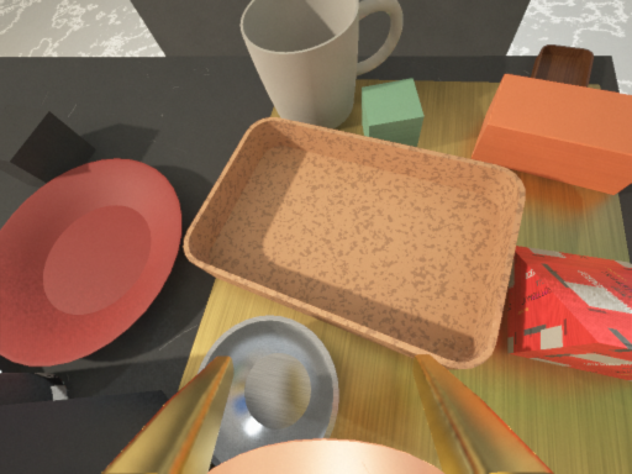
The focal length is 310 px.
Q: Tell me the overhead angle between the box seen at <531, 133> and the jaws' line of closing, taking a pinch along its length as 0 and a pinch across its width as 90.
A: 26 degrees
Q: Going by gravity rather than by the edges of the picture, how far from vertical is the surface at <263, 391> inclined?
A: 90 degrees
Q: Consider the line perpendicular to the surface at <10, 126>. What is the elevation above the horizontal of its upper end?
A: 90 degrees
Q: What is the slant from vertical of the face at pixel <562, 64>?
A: 90 degrees
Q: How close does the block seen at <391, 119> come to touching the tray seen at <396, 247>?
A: 6 millimetres
